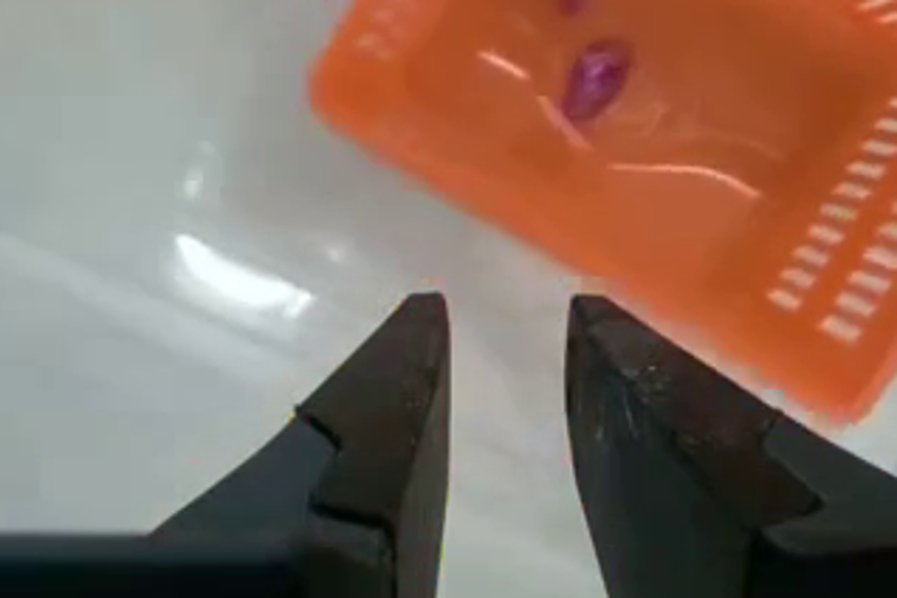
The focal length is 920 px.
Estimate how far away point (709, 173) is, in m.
0.27
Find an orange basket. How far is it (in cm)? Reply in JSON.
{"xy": [844, 74], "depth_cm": 26.4}
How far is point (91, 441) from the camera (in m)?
0.26
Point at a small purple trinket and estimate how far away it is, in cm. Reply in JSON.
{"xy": [605, 60], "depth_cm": 25.6}
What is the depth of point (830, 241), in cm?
25.4
